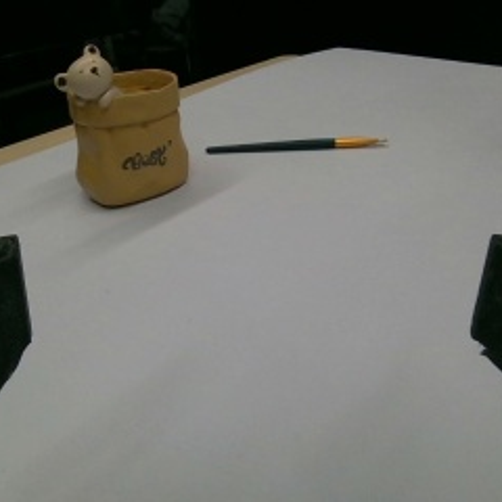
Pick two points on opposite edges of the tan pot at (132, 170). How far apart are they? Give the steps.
Actual size ≈ 7.1 cm
Edge pixels: (78, 145), (179, 130)
Apparent size = √((179 - 78)² + (145 - 130)²) = 102 px
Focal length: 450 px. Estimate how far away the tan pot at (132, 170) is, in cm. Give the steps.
Distance = focal length × actual size / apparent size = 450 × 7.1 / 102 = 31.3 cm
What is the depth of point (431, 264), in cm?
25.0
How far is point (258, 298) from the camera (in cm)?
23.8
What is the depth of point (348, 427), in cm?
17.2
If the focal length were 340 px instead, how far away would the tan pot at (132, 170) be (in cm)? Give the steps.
Distance = focal length × actual size / apparent size = 340 × 7.1 / 102 = 23.7 cm
